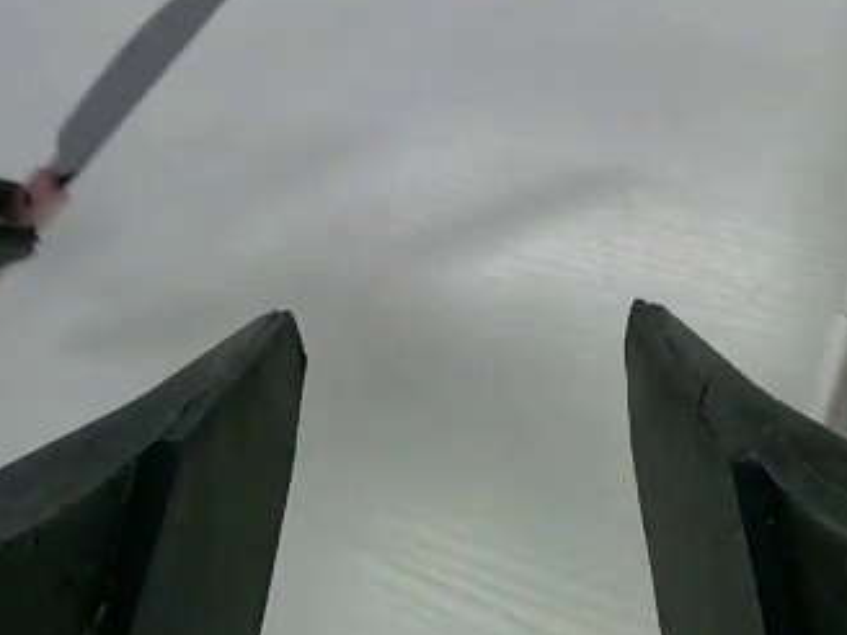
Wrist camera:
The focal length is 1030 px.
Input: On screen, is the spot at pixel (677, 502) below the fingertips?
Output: yep
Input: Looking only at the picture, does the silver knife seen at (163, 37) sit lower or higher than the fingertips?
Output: higher
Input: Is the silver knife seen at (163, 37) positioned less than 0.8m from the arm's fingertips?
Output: yep
